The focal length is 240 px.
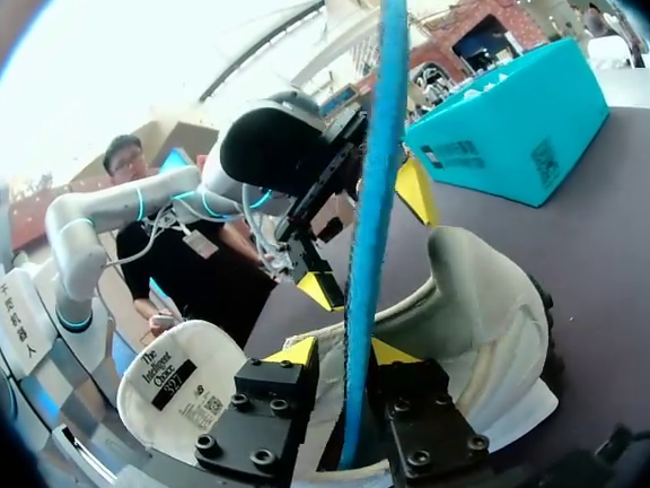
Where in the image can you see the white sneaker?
(484, 302)

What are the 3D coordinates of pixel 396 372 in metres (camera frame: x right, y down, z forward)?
(0.025, 0.047, 0.075)

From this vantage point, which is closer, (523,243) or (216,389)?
(216,389)

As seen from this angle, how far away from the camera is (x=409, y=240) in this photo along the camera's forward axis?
386mm

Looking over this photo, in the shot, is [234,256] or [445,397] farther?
[234,256]

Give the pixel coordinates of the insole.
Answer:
[377, 144]

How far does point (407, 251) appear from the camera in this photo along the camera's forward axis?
1.186 feet

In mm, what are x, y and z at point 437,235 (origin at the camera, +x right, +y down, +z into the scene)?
(48, -4, 95)

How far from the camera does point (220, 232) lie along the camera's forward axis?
0.961 meters

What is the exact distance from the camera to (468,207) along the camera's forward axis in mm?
314

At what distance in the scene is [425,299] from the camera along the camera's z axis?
0.114 meters

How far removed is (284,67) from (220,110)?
7.793 feet

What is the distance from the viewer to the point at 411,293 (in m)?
0.270

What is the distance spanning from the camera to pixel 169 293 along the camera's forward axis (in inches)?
28.95

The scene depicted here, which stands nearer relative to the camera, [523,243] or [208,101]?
[523,243]

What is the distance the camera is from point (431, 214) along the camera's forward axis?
12.2cm

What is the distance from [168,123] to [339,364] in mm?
6555

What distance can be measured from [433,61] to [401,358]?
7114 millimetres

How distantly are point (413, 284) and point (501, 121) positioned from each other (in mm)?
219
